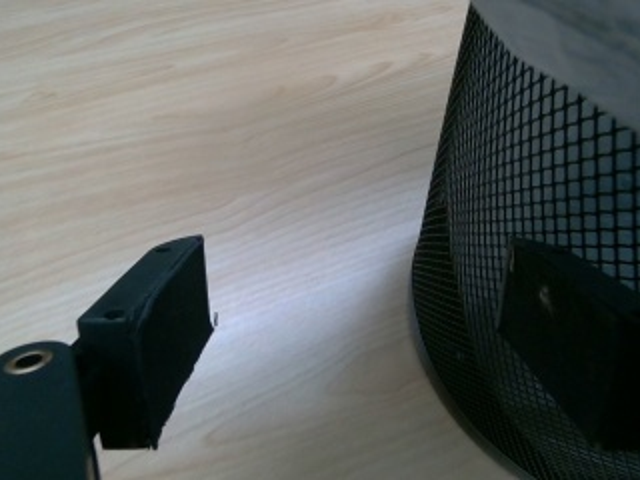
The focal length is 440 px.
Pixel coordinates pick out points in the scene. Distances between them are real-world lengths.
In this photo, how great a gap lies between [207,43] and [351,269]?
245 millimetres

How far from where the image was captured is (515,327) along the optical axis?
9.5 cm

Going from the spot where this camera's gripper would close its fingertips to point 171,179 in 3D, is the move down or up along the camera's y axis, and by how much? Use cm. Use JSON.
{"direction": "up", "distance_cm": 4.7}

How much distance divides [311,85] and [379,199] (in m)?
0.121

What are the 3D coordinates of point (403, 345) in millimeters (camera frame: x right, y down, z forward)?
(42, 54, 223)

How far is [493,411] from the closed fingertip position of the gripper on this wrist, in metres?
0.116

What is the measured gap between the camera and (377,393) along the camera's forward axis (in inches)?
8.22

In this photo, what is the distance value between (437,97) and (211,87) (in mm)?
173

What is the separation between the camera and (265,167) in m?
0.288

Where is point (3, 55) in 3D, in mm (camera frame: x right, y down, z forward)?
(-260, -152, 348)

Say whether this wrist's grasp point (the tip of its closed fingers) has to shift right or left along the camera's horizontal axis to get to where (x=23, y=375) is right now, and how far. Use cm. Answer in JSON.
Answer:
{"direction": "left", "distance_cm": 5.0}

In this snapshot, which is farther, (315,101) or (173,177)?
(315,101)

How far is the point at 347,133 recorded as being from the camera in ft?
1.008

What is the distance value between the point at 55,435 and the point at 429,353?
0.190m

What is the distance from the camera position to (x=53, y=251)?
248 mm

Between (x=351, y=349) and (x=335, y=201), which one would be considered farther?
(x=335, y=201)

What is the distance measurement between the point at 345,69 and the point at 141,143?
0.552 ft

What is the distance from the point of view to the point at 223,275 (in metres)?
0.242

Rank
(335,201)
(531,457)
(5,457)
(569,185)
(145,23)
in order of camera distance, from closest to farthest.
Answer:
1. (5,457)
2. (569,185)
3. (531,457)
4. (335,201)
5. (145,23)

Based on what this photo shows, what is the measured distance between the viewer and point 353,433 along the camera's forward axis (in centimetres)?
19.9

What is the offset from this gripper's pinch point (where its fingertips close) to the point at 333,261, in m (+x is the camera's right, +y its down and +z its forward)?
(0.000, 0.004, 0.135)

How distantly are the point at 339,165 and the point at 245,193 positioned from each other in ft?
0.214

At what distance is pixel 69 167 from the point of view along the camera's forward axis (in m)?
0.283

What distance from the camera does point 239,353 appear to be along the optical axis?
0.218m

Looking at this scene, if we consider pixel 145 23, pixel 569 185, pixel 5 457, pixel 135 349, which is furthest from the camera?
pixel 145 23

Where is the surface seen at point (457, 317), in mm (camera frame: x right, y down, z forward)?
(57, 32, 181)

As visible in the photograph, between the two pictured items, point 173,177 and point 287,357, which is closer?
point 287,357
